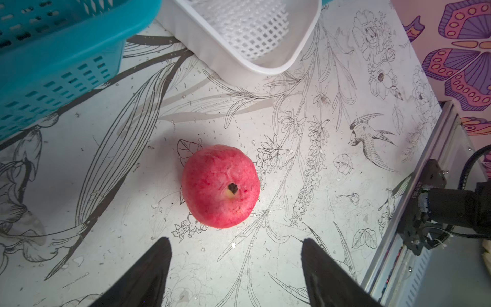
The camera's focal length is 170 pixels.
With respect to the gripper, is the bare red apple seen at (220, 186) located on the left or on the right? left
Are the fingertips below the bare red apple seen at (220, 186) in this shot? yes
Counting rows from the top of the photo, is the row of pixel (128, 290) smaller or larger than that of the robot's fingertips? larger
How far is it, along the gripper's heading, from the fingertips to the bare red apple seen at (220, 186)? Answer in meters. 0.046 meters
